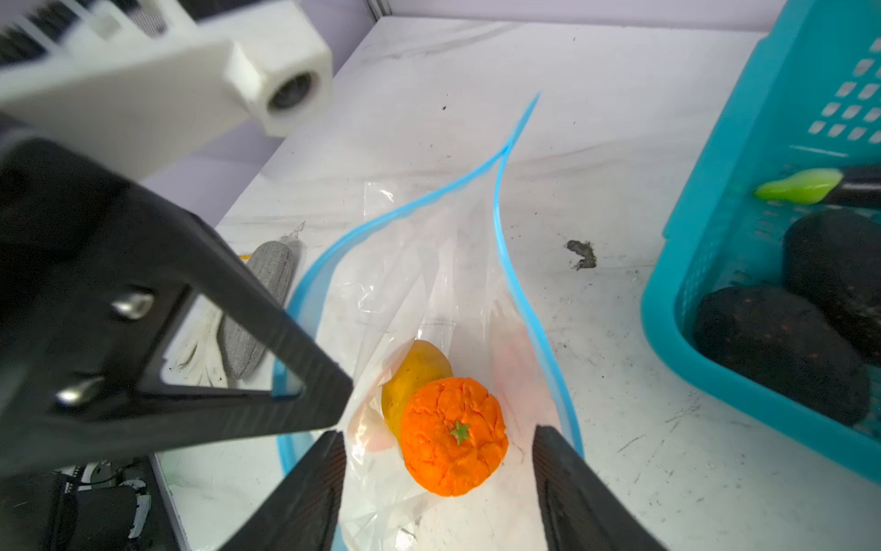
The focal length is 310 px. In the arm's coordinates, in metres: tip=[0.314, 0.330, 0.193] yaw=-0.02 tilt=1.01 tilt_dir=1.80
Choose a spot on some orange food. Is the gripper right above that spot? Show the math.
Orange food: at (454, 439)
Spot straight below the gripper: (491, 441)
Gap right in the picture ≈ -0.018 m
Gap up in the picture ≈ 0.002 m
Picture right, in the arm's axes = (cos(yaw), sin(yaw)) = (cos(-0.02), sin(-0.02)) = (1.000, -0.020)
Picture up, in the arm's axes = (-sin(yaw), cos(yaw)) = (0.020, 1.000)
Move = gap right × picture right + gap up × picture up = -0.018 × (1.000, -0.020) + 0.002 × (0.020, 1.000) = (-0.018, 0.002) m
Target = tip + move = (0.314, 0.330) + (-0.018, 0.002) = (0.296, 0.332) m
Length of the move = √((-0.018)² + 0.002²) = 0.018 m
Lined up (within 0.02 m)? 0.018 < 0.02, so yes
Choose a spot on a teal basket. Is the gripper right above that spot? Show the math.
Teal basket: at (800, 119)
Spot straight below the gripper: (491, 441)
Gap right in the picture ≈ 0.245 m
Gap up in the picture ≈ 0.201 m
Picture right, in the arm's axes = (cos(yaw), sin(yaw)) = (cos(-0.02), sin(-0.02)) = (1.000, -0.020)
Picture up, in the arm's axes = (-sin(yaw), cos(yaw)) = (0.020, 1.000)
Move = gap right × picture right + gap up × picture up = 0.245 × (1.000, -0.020) + 0.201 × (0.020, 1.000) = (0.249, 0.196) m
Target = tip + move = (0.314, 0.330) + (0.249, 0.196) = (0.563, 0.526) m
Length of the move = √(0.249² + 0.196²) = 0.317 m
Lined up (within 0.02 m)? 0.317 ≥ 0.02, so no
